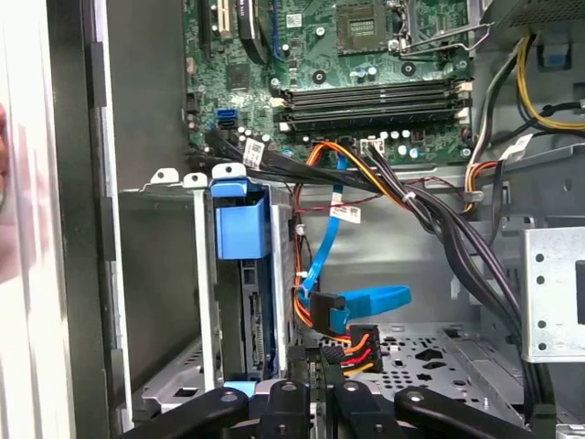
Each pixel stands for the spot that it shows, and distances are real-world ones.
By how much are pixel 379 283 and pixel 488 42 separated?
219 mm

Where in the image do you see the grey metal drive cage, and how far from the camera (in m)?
(160, 303), 0.259 m

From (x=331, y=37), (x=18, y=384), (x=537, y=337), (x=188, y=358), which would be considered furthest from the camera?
(x=18, y=384)

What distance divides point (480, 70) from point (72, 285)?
33.9 centimetres

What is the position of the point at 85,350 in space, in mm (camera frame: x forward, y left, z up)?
(177, 101, -63)

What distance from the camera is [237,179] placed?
185 mm

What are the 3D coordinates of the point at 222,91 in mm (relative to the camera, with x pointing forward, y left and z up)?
(325, 61, 118)

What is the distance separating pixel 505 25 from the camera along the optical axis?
0.866 ft

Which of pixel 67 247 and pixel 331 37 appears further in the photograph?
pixel 331 37

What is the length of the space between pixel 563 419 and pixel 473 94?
0.798 feet

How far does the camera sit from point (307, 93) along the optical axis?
12.14 inches

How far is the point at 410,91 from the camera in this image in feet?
0.979

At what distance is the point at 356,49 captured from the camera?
1.009ft

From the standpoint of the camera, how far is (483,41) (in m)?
0.285

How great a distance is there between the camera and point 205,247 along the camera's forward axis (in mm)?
188

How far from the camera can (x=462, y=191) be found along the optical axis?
1.005 feet

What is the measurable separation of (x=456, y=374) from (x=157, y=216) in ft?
0.775

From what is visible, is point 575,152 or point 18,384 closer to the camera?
point 575,152
